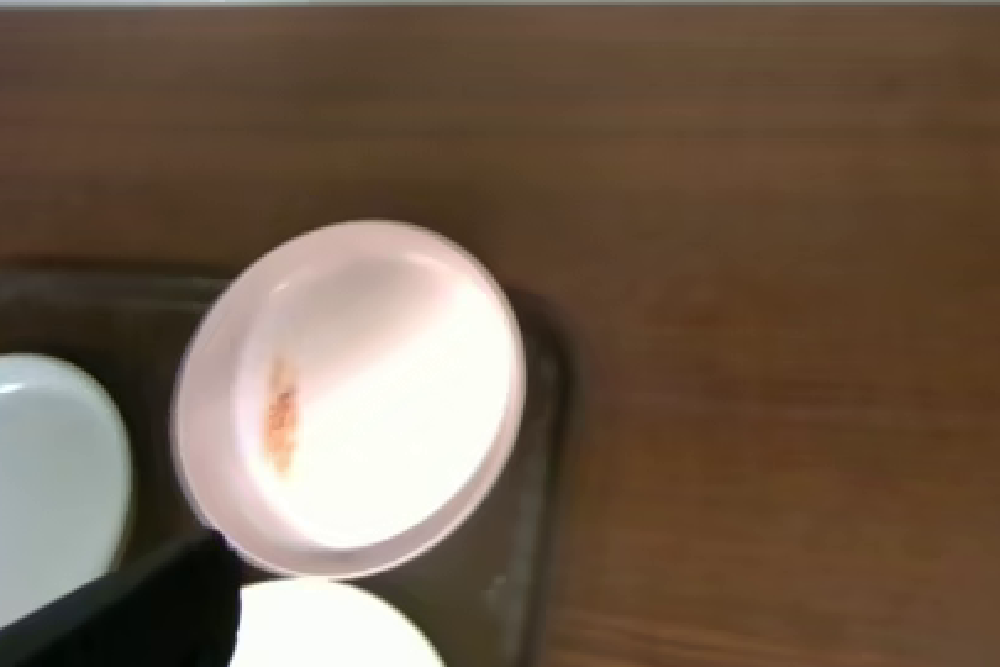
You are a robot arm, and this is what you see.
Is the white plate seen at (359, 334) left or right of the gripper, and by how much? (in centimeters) left by 14.8 cm
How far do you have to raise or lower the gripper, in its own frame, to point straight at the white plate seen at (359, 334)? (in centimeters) down by 14.3 cm
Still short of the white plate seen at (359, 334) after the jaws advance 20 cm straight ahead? yes
